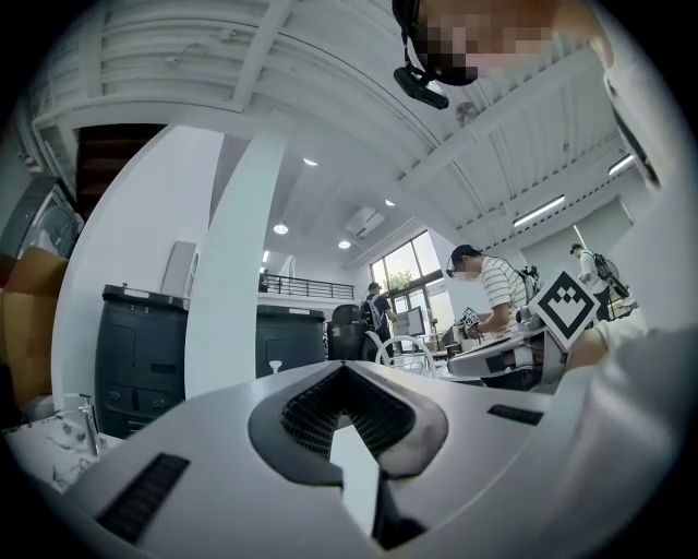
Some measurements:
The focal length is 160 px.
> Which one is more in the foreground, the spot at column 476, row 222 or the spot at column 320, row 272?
the spot at column 476, row 222
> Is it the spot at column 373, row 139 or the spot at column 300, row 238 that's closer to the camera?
the spot at column 373, row 139
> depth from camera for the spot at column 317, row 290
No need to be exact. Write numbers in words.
seven hundred thirty-four centimetres
